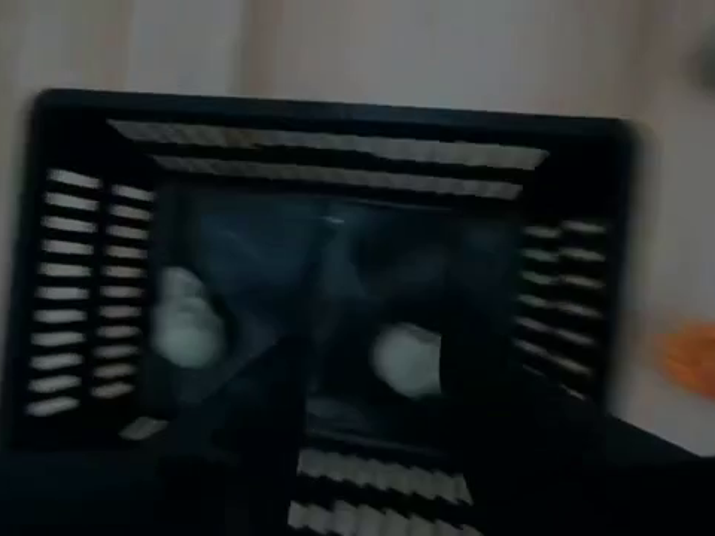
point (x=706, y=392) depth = 15cm
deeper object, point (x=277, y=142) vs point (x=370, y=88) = point (x=370, y=88)
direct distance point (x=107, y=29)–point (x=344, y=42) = 9cm
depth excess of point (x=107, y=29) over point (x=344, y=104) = 6cm
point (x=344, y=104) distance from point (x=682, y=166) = 11cm
